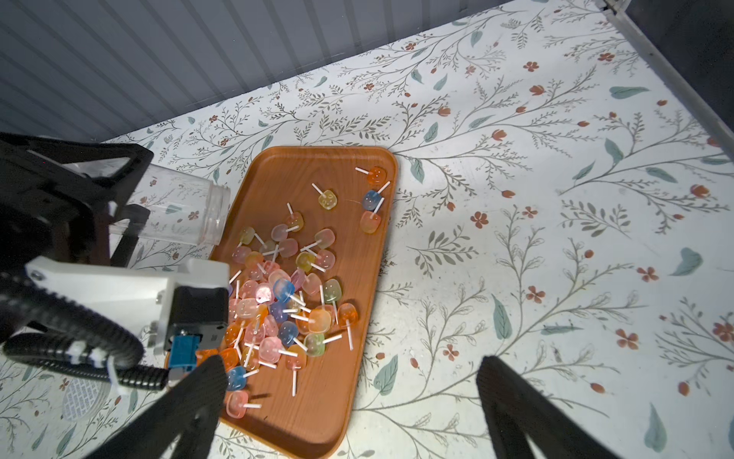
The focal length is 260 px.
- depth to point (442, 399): 21 cm
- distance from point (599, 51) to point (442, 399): 40 cm
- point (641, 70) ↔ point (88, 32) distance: 75 cm
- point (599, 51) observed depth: 30 cm
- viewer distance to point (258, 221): 34 cm
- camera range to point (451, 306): 24 cm
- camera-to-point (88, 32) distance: 40 cm
